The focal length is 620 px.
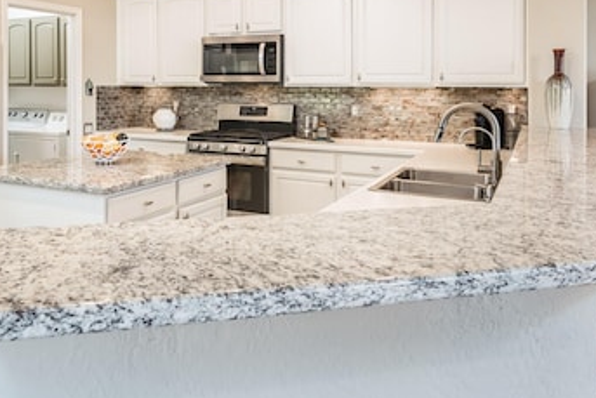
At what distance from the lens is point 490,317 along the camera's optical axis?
1.06 m

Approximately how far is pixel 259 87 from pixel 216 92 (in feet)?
1.50

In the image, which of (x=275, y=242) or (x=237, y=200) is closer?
(x=275, y=242)

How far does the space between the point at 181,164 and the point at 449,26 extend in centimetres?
229

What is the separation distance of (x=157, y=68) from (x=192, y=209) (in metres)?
2.45

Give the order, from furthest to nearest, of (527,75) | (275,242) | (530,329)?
(527,75), (530,329), (275,242)

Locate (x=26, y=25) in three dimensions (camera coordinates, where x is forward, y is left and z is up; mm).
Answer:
(6016, 2796, 1793)

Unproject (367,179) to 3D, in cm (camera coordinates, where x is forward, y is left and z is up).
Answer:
(473, -49, 15)

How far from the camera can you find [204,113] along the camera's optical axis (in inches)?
229

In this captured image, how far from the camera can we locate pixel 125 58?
5.62 m

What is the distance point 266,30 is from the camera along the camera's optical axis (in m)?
5.12

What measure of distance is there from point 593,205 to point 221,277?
2.94 feet

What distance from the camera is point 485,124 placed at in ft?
15.9

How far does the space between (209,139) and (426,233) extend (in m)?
4.21

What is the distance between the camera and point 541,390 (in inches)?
43.1

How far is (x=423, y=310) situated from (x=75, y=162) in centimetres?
282

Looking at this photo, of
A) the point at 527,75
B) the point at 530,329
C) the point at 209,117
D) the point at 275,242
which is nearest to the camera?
the point at 275,242

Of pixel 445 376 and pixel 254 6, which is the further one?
pixel 254 6

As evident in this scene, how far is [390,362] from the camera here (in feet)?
3.30

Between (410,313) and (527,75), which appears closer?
(410,313)

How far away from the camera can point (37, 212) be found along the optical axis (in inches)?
114

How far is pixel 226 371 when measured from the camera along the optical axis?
91 cm

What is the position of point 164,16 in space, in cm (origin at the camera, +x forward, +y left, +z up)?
(544, 121, 165)
